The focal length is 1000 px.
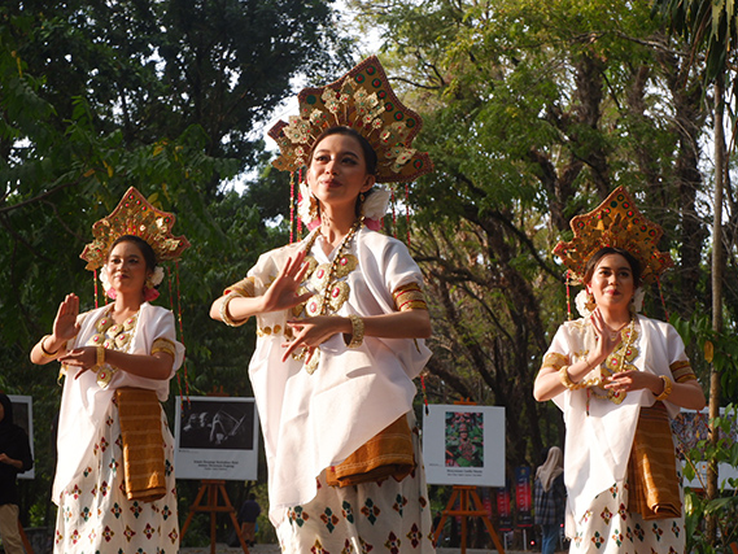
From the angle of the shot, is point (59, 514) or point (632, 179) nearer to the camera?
point (59, 514)

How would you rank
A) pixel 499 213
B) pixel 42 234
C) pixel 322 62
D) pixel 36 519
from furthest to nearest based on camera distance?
pixel 36 519 → pixel 322 62 → pixel 499 213 → pixel 42 234

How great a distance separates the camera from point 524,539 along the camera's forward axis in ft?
73.0

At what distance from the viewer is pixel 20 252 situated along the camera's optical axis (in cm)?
875

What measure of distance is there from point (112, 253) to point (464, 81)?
9602mm

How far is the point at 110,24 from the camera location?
17858 millimetres

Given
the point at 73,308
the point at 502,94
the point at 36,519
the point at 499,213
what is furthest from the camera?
the point at 36,519

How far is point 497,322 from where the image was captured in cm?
1830

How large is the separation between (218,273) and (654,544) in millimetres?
11525

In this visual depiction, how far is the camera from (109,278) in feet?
17.2

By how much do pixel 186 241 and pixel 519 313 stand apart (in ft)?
41.8

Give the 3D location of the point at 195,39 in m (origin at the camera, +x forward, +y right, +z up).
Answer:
(19.60, -3.40, 4.65)

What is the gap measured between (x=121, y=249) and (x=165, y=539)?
1502 millimetres

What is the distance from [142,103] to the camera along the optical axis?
17800 mm

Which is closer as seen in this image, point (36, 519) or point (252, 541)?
point (252, 541)

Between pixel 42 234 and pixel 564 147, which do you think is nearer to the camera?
pixel 42 234

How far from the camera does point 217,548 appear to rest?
1433 centimetres

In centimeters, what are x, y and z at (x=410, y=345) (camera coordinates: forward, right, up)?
(307, 13, -21)

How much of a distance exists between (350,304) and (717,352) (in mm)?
3724

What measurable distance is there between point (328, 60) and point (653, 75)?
7817mm

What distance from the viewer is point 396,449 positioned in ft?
9.24

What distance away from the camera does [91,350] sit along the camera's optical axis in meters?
4.57

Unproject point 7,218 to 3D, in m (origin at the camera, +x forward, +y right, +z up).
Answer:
(8.67, -3.14, 0.51)
